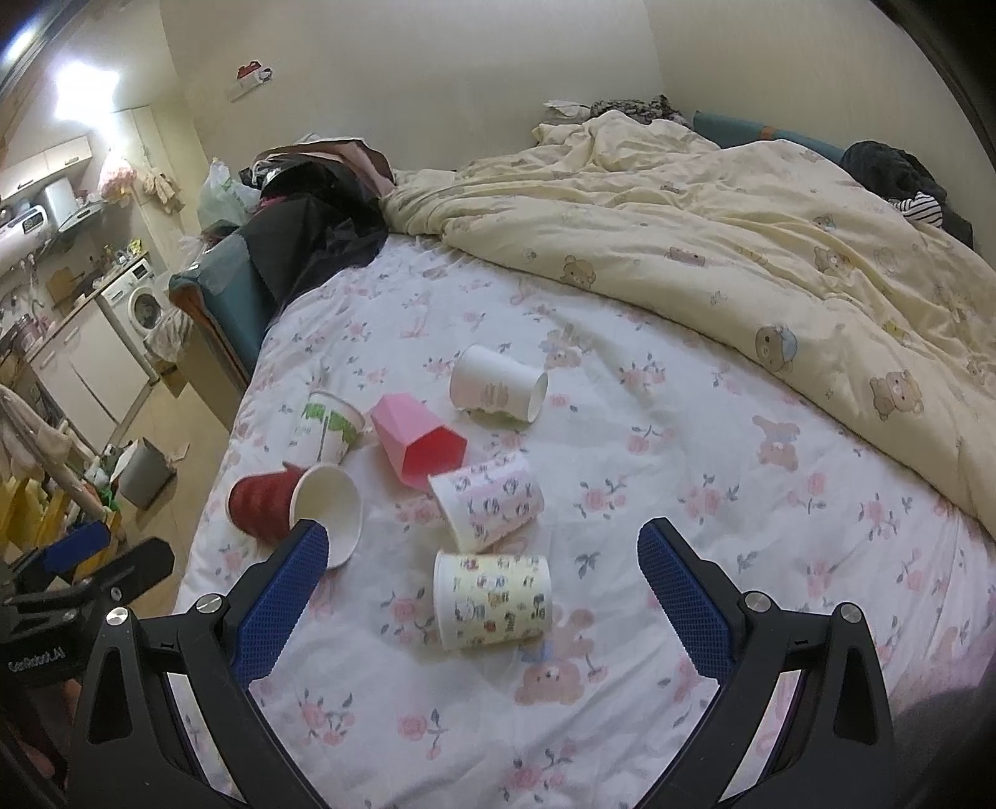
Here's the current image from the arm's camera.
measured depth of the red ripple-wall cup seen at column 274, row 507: 26.6cm
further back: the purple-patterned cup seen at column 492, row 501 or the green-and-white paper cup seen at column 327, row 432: The green-and-white paper cup
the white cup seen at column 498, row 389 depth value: 36.1cm
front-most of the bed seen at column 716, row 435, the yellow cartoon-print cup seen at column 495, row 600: The yellow cartoon-print cup
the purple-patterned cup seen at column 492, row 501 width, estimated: 7.1cm
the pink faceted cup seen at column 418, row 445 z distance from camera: 31.5cm
